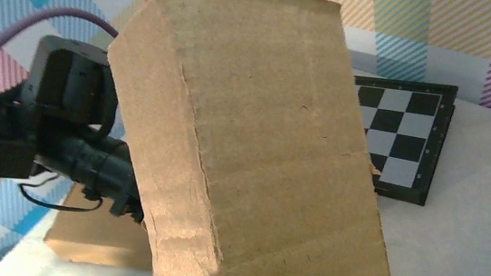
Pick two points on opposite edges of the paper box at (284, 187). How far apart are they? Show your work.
Physical size ~ 7.0 cm
Edge pixels: (146, 214), (370, 171)
Size in pixels = sqrt((370 - 146)**2 + (214 - 171)**2) = 228 px
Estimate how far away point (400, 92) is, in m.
0.53
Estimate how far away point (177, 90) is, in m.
0.08
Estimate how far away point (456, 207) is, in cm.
46.1
